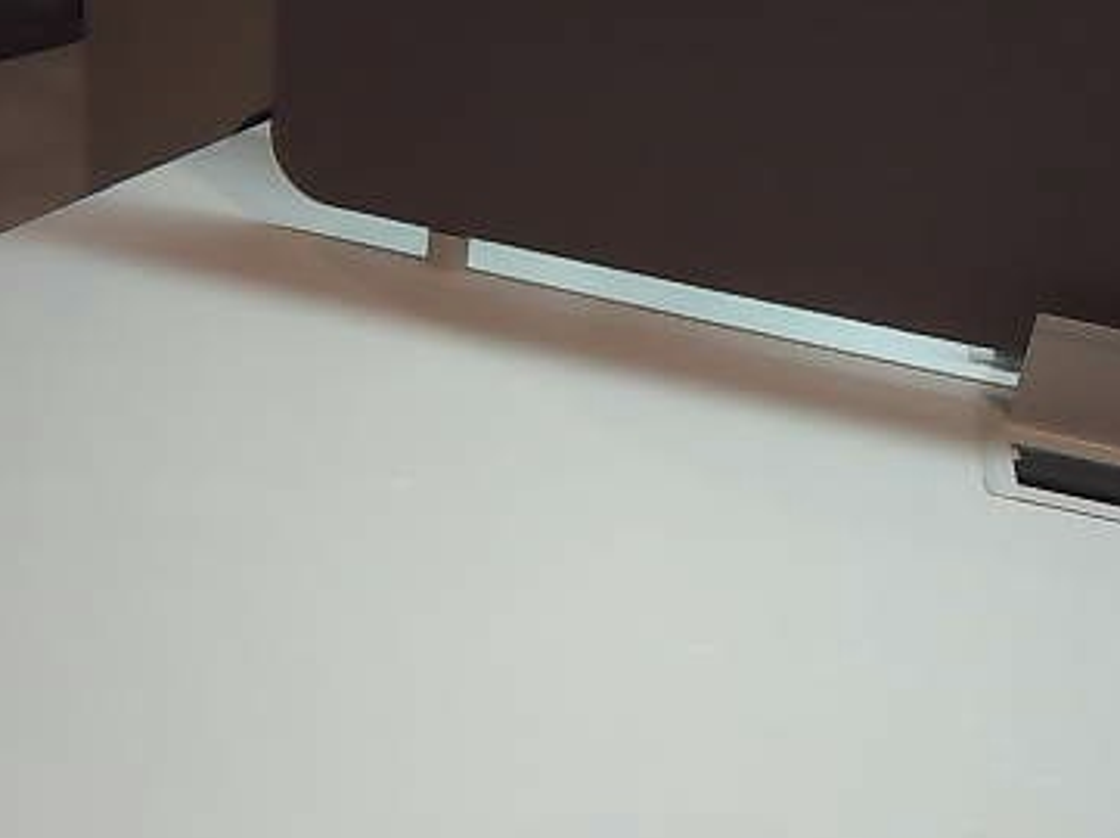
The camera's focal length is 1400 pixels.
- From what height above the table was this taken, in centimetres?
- 24.1 cm
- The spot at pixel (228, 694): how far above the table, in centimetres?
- 0.0 cm
